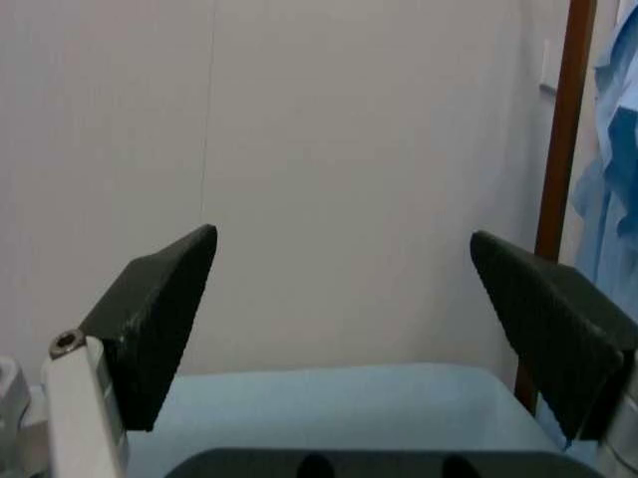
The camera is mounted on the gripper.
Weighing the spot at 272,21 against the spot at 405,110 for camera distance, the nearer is the spot at 272,21.
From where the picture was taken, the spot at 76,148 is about 17 inches away.
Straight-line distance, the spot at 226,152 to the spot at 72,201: 9 inches.
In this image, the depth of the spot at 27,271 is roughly 17 inches.
